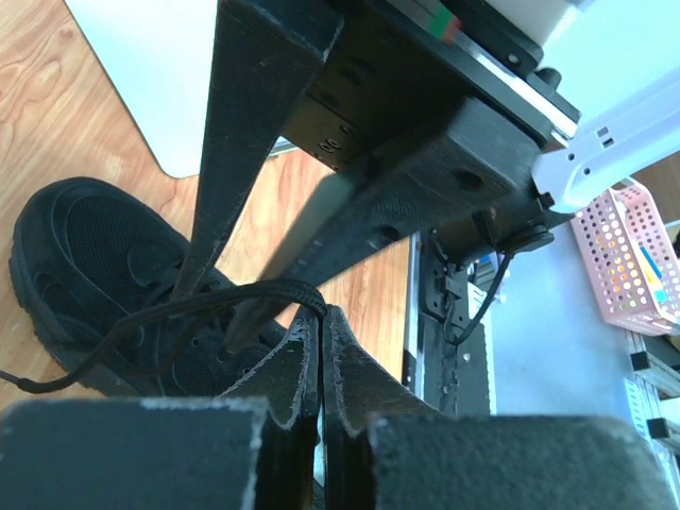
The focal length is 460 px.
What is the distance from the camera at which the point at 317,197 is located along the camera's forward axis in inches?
6.54

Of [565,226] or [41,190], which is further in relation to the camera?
[565,226]

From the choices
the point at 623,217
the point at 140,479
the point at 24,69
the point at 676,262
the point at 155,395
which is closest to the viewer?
the point at 140,479

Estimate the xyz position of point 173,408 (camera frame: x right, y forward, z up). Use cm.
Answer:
(-1.3, 3.4, -1.2)

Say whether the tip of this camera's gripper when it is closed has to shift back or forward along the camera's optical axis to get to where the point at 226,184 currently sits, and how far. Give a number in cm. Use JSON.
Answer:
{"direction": "back", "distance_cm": 2.5}

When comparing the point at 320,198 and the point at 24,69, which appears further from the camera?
the point at 24,69

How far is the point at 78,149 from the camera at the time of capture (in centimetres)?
31.6

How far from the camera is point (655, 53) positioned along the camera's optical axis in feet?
2.075

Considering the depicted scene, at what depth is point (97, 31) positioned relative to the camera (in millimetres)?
363

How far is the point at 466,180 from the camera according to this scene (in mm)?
102

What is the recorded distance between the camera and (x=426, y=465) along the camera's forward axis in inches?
1.26

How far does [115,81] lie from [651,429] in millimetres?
840

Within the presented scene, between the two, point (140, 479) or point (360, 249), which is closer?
point (140, 479)

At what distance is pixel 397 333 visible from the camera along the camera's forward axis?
44.7 centimetres

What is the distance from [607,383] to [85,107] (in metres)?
0.743

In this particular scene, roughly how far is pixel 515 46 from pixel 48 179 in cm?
30.2

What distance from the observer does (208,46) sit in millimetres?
435

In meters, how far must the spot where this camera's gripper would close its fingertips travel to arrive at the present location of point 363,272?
0.303

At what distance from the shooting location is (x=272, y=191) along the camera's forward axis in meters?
0.416

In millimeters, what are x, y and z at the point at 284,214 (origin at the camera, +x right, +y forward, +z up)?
(-51, 415, 37)

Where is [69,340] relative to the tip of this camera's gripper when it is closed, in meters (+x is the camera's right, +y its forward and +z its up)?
(-0.138, 0.089, -0.027)

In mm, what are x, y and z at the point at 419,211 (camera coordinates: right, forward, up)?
(20, 117, 11)

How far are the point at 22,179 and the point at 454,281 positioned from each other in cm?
41.3

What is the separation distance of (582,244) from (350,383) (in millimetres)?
844

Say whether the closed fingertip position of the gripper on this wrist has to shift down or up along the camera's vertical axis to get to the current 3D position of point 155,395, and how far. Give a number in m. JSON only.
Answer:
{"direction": "down", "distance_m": 0.054}

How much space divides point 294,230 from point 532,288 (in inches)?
22.52

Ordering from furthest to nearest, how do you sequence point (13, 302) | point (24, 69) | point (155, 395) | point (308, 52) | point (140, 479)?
point (24, 69) > point (13, 302) > point (155, 395) > point (308, 52) > point (140, 479)
